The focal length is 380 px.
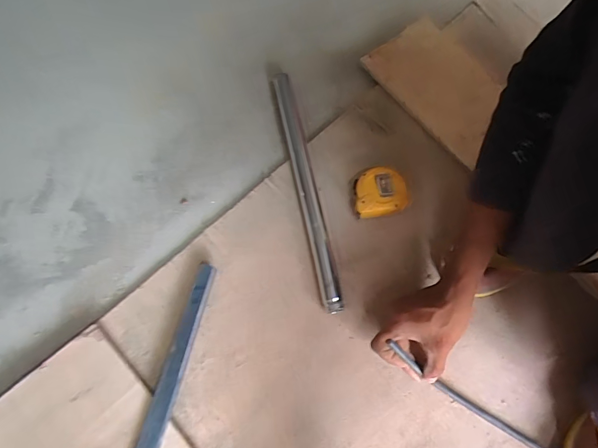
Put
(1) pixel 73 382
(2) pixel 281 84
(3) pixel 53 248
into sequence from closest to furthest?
(1) pixel 73 382 < (3) pixel 53 248 < (2) pixel 281 84

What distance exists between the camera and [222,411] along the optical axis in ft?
1.428

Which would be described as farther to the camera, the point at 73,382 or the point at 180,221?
the point at 180,221

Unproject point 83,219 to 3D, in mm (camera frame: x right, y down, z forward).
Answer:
(-285, -5, 530)

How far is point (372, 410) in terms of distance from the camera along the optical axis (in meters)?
0.433

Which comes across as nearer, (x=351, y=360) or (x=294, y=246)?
(x=351, y=360)

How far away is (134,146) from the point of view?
0.578 meters

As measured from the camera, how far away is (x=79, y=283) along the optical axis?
50.0cm

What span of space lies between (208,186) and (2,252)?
27.1cm

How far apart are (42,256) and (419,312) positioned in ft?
1.556

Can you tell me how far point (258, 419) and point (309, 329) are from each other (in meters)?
0.115

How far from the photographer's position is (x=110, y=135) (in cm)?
59.5

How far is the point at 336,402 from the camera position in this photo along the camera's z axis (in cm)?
44.0

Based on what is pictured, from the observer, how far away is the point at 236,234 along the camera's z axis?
1.663 feet

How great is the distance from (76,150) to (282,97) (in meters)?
0.312

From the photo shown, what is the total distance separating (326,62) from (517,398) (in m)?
0.550

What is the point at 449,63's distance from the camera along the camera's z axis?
587 millimetres

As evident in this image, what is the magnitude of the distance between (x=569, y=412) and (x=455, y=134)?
1.277ft

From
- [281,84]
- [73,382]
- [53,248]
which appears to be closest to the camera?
[73,382]

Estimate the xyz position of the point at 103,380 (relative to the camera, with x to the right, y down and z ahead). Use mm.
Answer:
(-217, 175, 438)

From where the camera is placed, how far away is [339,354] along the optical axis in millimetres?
456

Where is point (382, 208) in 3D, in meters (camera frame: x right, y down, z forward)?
(0.109, -0.020, 0.490)
